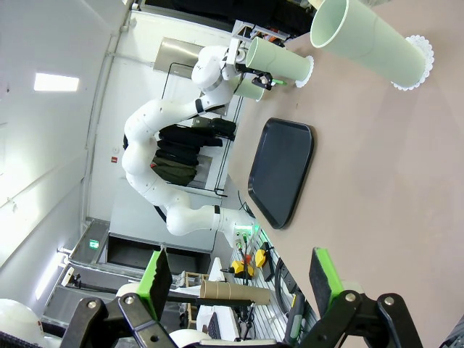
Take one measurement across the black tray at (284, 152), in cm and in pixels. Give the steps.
Actual size ≈ 26.4 cm
Edge pixels: (265, 216), (293, 122)
Size in the image = sqrt((293 - 265)^2 + (216 - 122)^2) = 98 px
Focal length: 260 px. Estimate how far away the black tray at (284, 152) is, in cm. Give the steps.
Distance from the camera = focal length * actual size / size in the image = 260 * 26.4 / 98 = 70.0 cm
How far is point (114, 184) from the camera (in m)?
4.426
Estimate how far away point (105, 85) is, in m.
3.908
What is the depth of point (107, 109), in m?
4.039
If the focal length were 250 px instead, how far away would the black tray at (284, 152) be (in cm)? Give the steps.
Distance from the camera = focal length * actual size / size in the image = 250 * 26.4 / 98 = 67.3 cm
